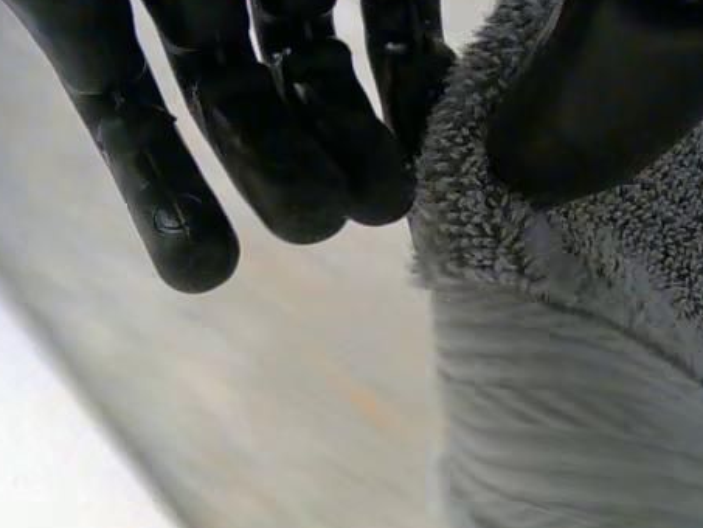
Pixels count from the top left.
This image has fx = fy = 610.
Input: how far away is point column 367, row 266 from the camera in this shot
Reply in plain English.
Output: Point column 367, row 266 appears at a camera distance of 54.4 cm.
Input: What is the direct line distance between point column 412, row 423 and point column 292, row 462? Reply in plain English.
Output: Point column 412, row 423 and point column 292, row 462 sit about 12.7 cm from each other.
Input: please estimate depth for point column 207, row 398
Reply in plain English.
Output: The camera is separated from point column 207, row 398 by 59.1 cm.
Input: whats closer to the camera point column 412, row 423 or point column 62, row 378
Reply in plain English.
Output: In the depth comparison of point column 412, row 423 and point column 62, row 378, the closer one is point column 412, row 423.
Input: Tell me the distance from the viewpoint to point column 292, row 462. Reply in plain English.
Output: The camera depth at point column 292, row 462 is 57.1 cm.
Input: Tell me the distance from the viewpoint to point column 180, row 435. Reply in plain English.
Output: Point column 180, row 435 is at a depth of 59.9 cm.
